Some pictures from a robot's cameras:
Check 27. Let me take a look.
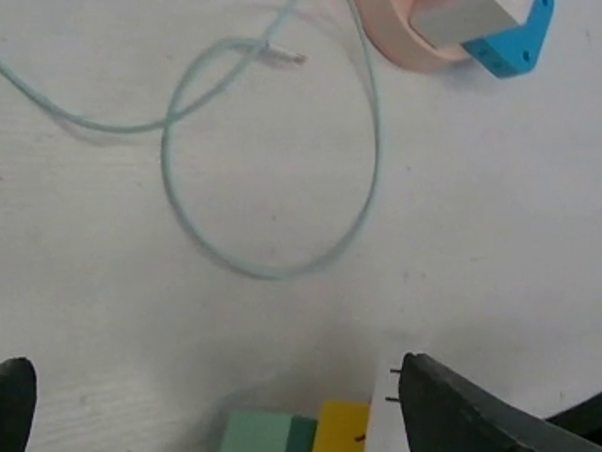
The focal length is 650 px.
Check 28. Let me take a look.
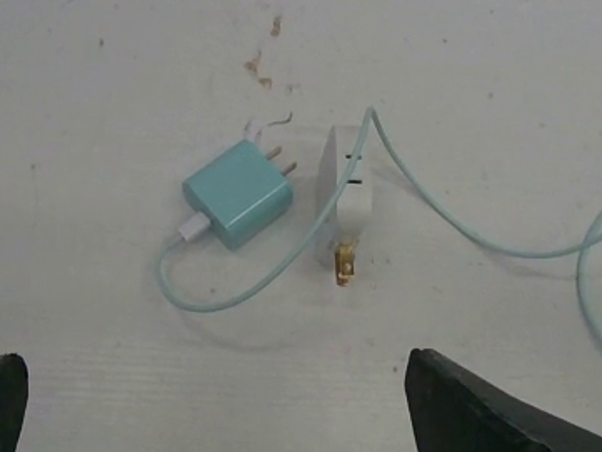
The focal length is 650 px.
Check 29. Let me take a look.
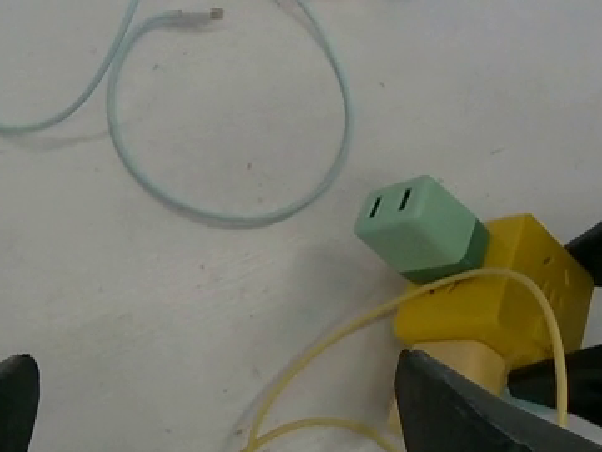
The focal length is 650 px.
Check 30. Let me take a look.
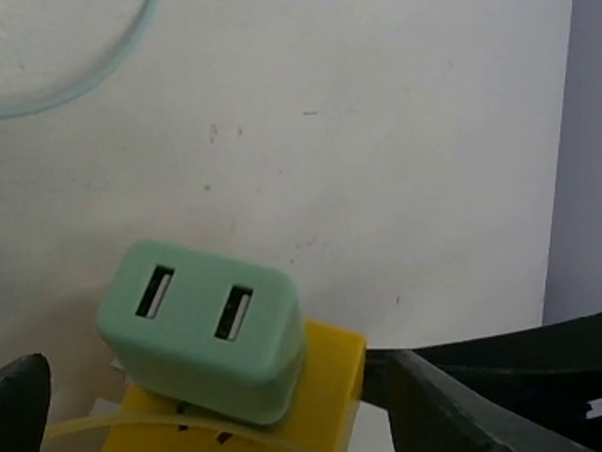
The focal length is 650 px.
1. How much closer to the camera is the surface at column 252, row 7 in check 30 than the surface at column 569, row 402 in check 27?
24.7cm
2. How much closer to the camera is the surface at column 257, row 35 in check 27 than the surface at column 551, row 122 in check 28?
5.6cm
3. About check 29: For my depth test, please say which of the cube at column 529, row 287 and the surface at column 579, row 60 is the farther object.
the surface at column 579, row 60
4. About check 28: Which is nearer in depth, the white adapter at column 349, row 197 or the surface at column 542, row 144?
the white adapter at column 349, row 197
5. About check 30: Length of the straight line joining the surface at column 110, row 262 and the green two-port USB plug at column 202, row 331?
8.9cm
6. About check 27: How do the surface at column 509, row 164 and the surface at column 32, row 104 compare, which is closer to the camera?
the surface at column 32, row 104
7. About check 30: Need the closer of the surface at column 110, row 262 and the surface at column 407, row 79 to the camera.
the surface at column 110, row 262
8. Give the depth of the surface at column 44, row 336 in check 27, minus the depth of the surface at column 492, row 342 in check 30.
7.2cm
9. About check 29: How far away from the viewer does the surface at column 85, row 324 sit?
28.6cm
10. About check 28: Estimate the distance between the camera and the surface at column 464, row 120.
39.2cm
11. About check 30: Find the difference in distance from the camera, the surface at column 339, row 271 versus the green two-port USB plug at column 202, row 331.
19.5cm
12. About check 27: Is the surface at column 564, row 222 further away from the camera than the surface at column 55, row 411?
yes
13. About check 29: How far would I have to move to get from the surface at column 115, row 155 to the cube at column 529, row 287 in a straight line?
19.8cm
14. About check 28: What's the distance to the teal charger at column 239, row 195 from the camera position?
32.9cm
